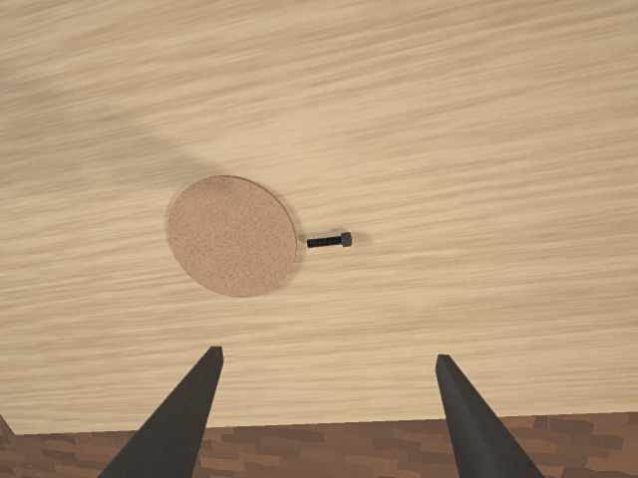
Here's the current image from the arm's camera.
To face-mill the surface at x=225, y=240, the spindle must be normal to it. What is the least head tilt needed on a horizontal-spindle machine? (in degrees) 90 degrees
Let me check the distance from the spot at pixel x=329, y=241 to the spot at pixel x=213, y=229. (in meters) 0.08 m
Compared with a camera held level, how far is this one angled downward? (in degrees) 65 degrees
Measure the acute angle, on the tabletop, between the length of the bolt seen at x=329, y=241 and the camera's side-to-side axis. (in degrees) 10 degrees
